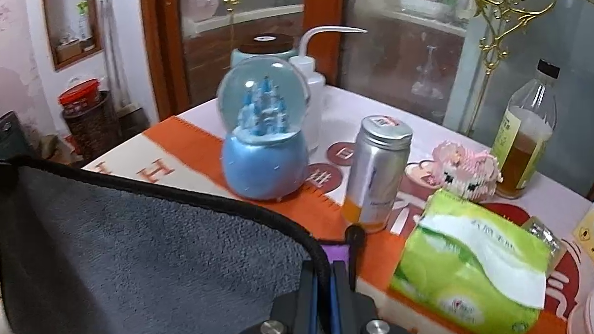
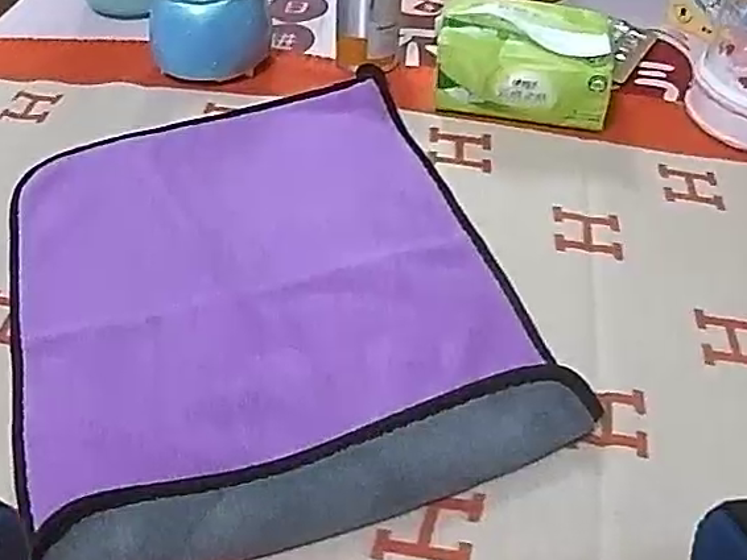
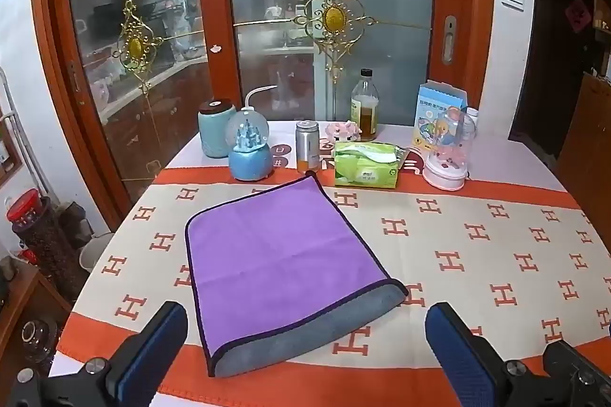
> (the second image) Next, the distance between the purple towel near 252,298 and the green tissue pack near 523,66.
Close to 0.268 m.
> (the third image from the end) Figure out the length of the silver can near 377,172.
I'd say 0.115 m.
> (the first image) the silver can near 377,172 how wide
Maybe 0.050 m.
